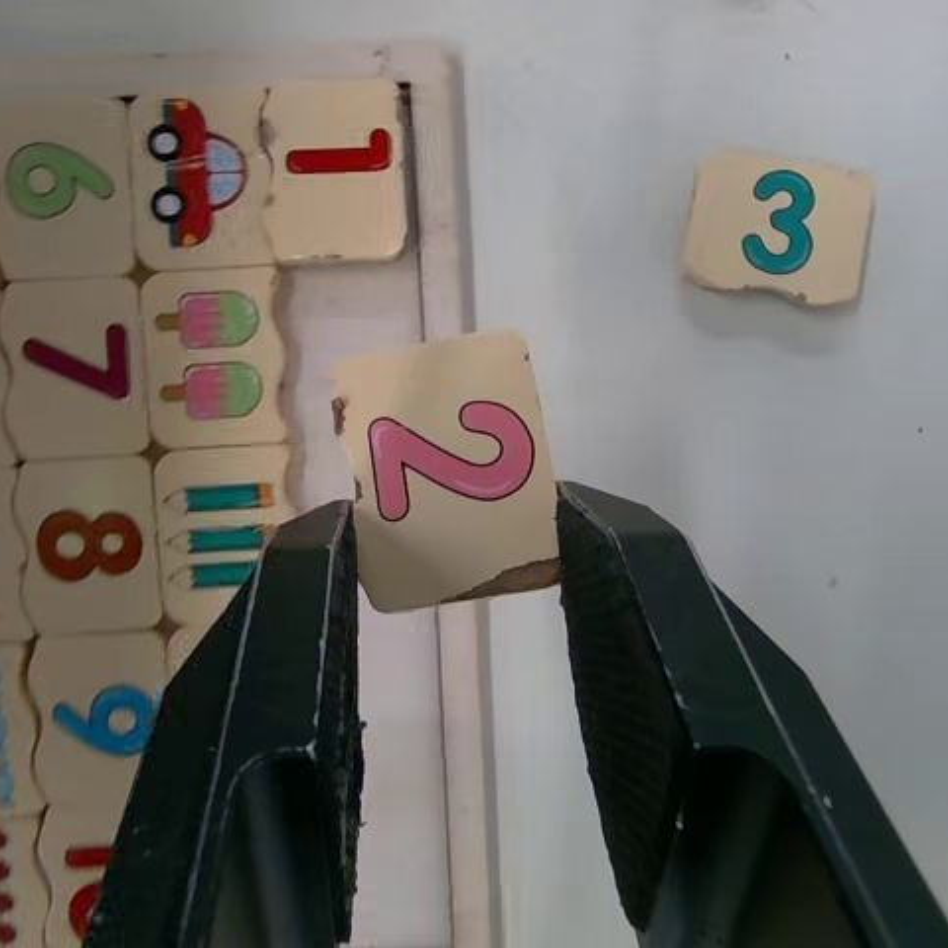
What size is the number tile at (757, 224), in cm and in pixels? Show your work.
Physical size: about 3.7 cm
Opposite edges: (692, 213), (865, 243)
Apparent size = sqrt((865 - 692)^2 + (243 - 213)^2) = 176 px
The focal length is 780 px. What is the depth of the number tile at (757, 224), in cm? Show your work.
Distance from the camera = focal length * physical size / apparent size = 780 * 3.7 / 176 = 16.4 cm
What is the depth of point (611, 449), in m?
0.164
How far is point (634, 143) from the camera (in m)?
0.161
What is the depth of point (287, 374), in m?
0.159
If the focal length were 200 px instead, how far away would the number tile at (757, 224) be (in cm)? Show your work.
Distance from the camera = focal length * physical size / apparent size = 200 * 3.7 / 176 = 4.2 cm
